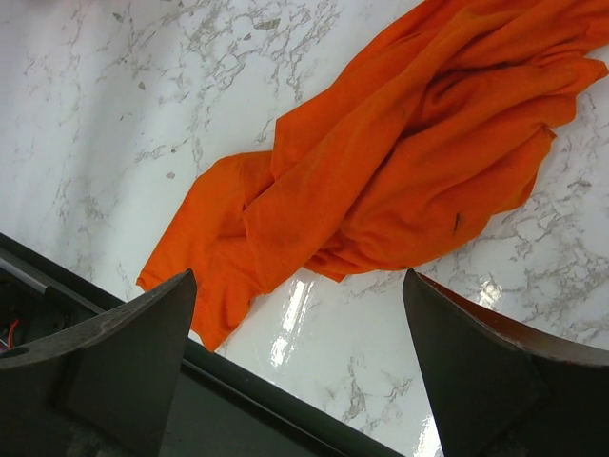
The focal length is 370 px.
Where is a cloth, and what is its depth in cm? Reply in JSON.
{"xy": [383, 173], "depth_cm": 23.1}
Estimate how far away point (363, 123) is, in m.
0.226
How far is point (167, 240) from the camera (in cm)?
35.8
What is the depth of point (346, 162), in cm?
23.1
